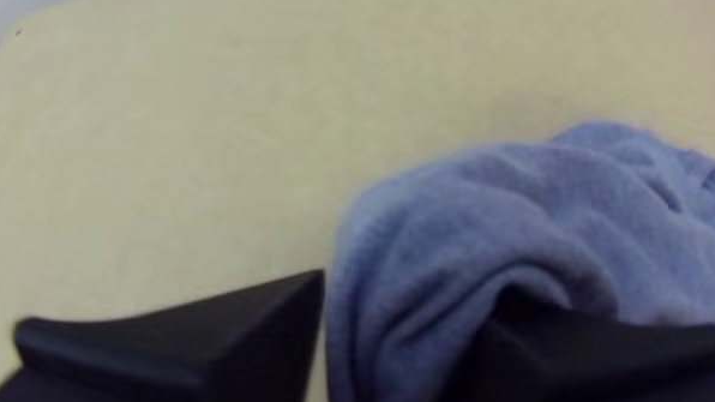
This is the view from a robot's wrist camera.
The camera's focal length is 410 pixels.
Camera-to-spot at <648, 89> range?
24.5 cm.
Between the spot at <234, 279> and the spot at <568, 96>, which is at greater depth?
The spot at <568, 96>.
how much behind the spot at <235, 276> is the spot at <188, 85>
5.6 cm.
Is the spot at <354, 136> at less than 32 cm from the camera?
Yes.
Is the spot at <246, 99> nearer than 10 cm to the camera or not?
No.
I'd like to know the distance between the spot at <354, 136> and the spot at <648, 89>.
22.4 cm.
how far the spot at <568, 96> from the spot at <188, 85>
24.9 cm.
